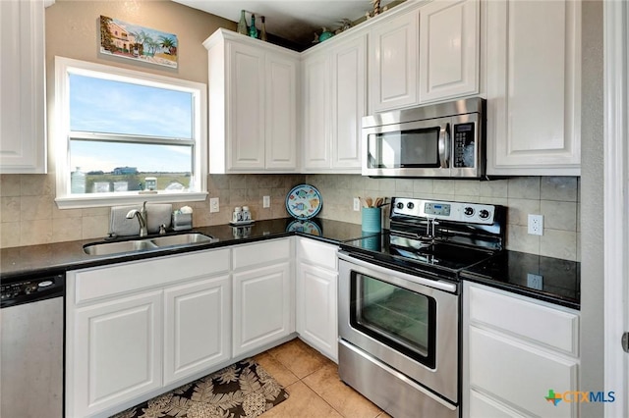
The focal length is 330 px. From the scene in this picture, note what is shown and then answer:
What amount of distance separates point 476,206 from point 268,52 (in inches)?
78.3

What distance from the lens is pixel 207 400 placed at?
198 centimetres

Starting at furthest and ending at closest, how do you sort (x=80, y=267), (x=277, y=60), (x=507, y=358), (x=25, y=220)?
(x=277, y=60) → (x=25, y=220) → (x=80, y=267) → (x=507, y=358)

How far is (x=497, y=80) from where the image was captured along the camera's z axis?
163cm

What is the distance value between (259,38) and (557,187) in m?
2.48

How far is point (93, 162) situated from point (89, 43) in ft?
2.59

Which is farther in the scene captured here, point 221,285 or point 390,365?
point 221,285

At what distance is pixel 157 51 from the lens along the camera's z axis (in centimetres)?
246

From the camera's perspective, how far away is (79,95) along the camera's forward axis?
7.23ft

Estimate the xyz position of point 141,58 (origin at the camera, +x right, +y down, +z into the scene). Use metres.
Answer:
(-1.27, -1.10, 2.38)

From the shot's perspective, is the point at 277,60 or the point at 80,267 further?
the point at 277,60

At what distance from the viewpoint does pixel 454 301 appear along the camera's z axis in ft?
4.94

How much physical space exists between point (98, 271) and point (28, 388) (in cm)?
58

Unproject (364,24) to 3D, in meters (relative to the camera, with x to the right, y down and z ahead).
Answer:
(0.35, -1.29, 2.28)

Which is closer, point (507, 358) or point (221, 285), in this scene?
point (507, 358)

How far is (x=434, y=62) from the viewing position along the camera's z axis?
74.3 inches

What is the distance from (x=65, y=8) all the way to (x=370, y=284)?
2.59 meters

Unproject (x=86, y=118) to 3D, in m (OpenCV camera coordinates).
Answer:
(-1.56, -0.63, 2.24)

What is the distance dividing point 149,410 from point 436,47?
106 inches

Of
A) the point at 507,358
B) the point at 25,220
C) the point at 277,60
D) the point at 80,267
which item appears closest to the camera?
the point at 507,358

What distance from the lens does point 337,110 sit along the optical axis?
100 inches

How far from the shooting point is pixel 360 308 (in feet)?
6.60

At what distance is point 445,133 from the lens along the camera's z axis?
178 centimetres
